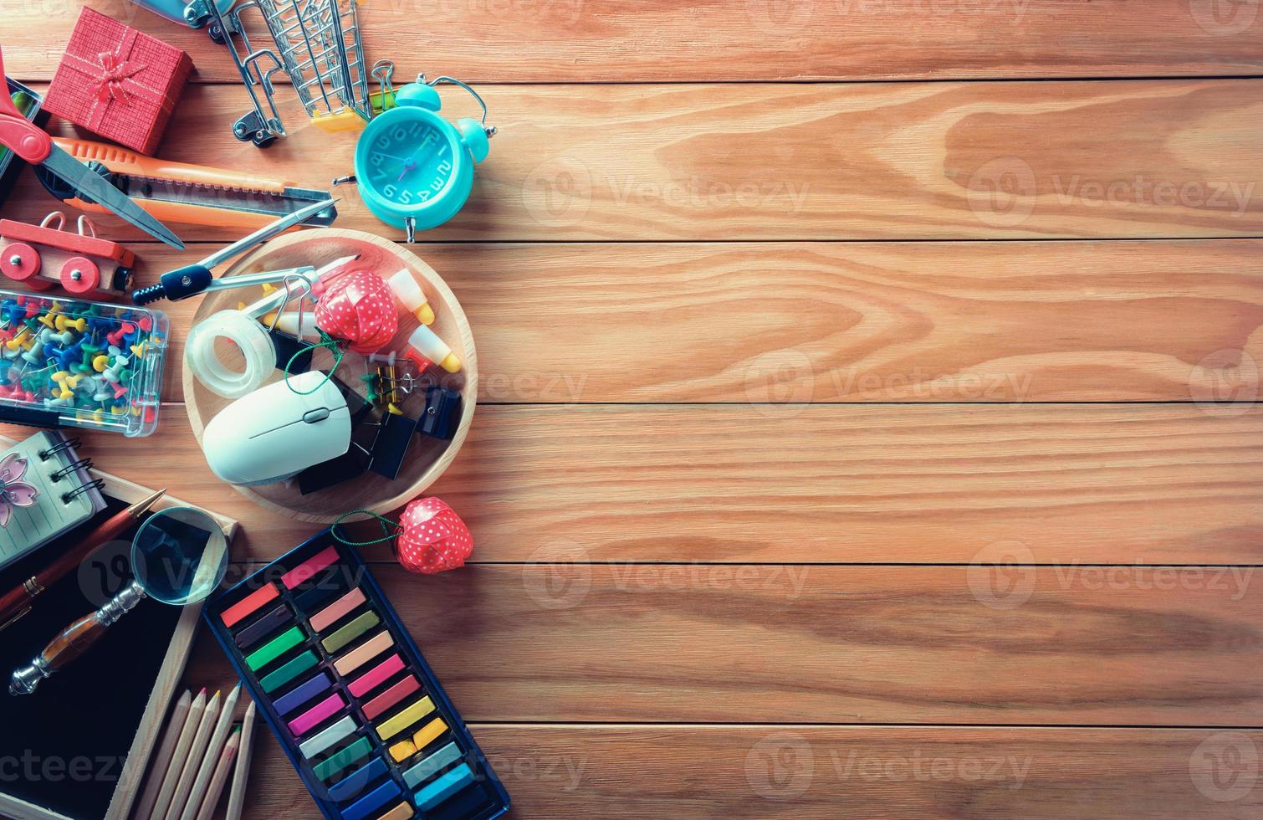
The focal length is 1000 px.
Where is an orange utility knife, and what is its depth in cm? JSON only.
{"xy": [187, 188], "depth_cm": 62.9}
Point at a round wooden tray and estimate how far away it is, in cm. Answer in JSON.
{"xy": [350, 371], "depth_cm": 61.1}
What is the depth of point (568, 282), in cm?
64.3
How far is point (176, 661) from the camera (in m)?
0.610
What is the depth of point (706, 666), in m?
0.636
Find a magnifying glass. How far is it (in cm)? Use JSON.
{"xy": [155, 572], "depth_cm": 59.9}
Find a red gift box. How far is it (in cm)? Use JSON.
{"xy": [118, 81], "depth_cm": 62.3}
